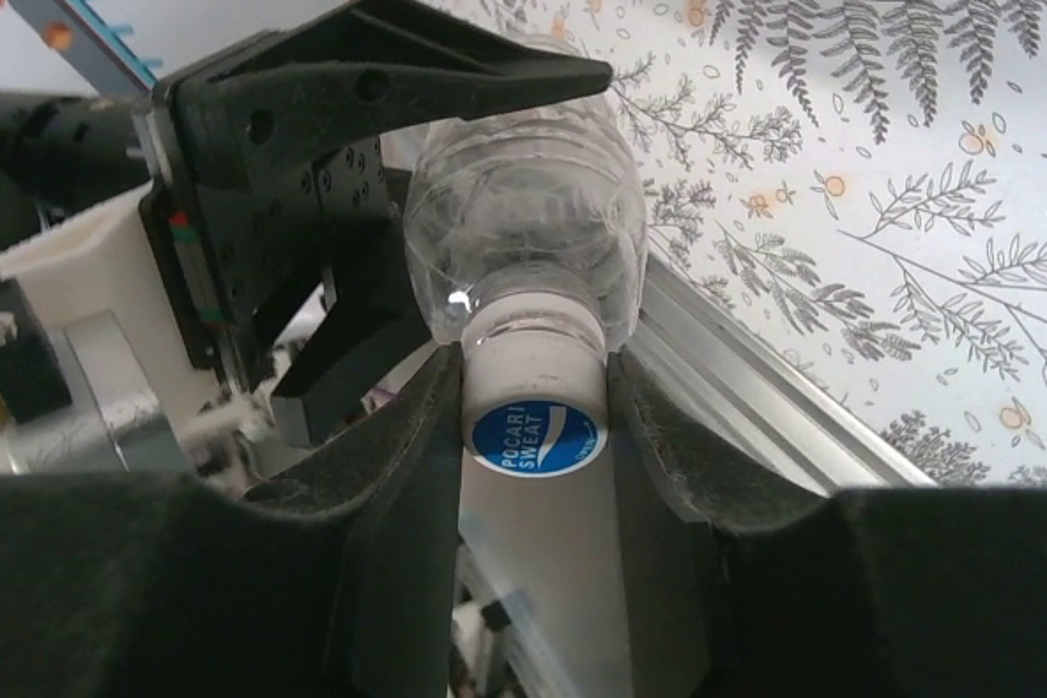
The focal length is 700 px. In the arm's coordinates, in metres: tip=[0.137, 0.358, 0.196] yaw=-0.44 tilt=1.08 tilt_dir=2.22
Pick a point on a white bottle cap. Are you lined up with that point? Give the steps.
White bottle cap: at (536, 343)
Where the gripper would land, going straight down: (998, 208)
Error right in the picture ≈ 0.008 m (measured in the arm's xy plane; from this camera angle, the point appears left of the landing spot)
Error up in the picture ≈ 0.011 m (measured in the arm's xy plane; from this camera angle, the point appears below the landing spot)
Picture right, in the arm's axes = (cos(yaw), sin(yaw)) = (cos(-0.44), sin(-0.44)) = (0.905, -0.426)
Picture up, in the arm's axes = (-sin(yaw), cos(yaw)) = (0.426, 0.905)
Move = error right · picture right + error up · picture up = 0.008 · (0.905, -0.426) + 0.011 · (0.426, 0.905) = (0.012, 0.007) m
New position = tip + move = (0.137, 0.358) + (0.012, 0.007) = (0.149, 0.365) m
Length of the move = √(0.012² + 0.007²) = 0.014 m
Lined up (within 0.02 m)? 0.014 < 0.02, so yes
